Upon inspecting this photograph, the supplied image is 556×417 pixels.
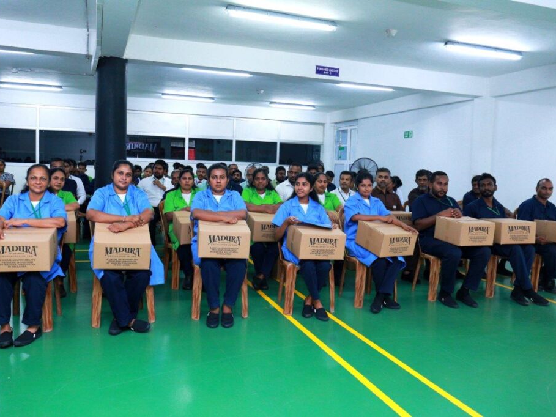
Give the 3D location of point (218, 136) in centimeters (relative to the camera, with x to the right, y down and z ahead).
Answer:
(-161, -195, 1223)

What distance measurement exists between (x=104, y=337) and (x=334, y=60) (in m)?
5.60

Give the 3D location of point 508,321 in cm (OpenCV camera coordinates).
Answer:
(201, 99, 398)

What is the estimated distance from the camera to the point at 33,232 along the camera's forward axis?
3.11 m

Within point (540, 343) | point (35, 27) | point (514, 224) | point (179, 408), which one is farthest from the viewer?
point (35, 27)

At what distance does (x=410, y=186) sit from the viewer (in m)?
10.2

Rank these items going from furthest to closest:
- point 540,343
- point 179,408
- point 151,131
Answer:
point 151,131 → point 540,343 → point 179,408

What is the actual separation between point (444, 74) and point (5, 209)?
23.6 ft

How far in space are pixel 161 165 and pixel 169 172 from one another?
5516 mm

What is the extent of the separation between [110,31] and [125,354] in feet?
11.5

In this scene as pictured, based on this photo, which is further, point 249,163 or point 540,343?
point 249,163

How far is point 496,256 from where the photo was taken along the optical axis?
4.73 meters

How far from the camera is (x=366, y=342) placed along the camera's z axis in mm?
3365

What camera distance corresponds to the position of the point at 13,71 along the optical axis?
870cm

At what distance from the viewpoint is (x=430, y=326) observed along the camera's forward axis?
3770mm

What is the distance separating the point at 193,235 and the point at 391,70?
523 cm

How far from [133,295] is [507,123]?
713 cm

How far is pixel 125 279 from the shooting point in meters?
3.54

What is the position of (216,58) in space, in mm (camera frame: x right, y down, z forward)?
(-897, -2178, 6596)

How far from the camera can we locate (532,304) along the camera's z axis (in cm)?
454

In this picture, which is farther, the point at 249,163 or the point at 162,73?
the point at 249,163

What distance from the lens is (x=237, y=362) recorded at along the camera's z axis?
2928 millimetres

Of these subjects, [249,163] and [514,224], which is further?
[249,163]
